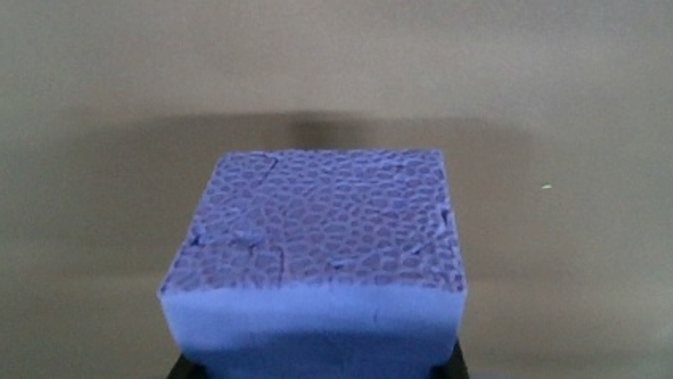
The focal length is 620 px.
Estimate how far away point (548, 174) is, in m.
0.246
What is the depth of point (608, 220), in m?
0.260
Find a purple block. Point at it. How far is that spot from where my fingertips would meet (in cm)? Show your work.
Where the fingertips would meet: pixel (327, 338), depth ≈ 16.4 cm
Purple block: pixel (312, 290), depth ≈ 12.2 cm
Forward = object depth - fingertip depth = 12.2 - 16.4 = -4.2 cm
Right of the fingertips ≈ 0.0 cm
Down from the fingertips ≈ -2.5 cm
Total distance = √(forward² + right² + down²) = √((-4.2)² + 0.0² + (-2.5)²) = 4.9 cm
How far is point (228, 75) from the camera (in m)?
0.214
